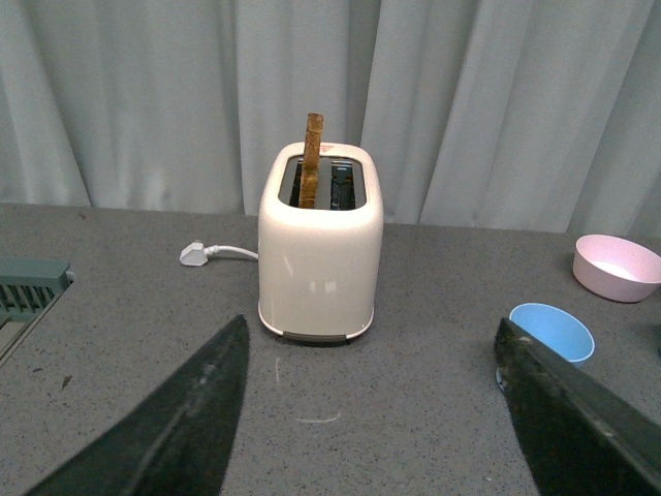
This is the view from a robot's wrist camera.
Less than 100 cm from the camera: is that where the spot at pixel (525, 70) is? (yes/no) Yes
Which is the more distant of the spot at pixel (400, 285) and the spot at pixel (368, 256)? The spot at pixel (400, 285)
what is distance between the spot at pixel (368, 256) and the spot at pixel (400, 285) 18 cm
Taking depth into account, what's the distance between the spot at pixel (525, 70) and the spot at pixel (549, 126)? 9 cm
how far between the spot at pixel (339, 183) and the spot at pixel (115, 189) 43 cm
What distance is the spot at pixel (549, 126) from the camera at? 61 cm
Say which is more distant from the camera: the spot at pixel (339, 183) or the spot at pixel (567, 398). The spot at pixel (339, 183)
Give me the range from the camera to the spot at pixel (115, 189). 72 cm
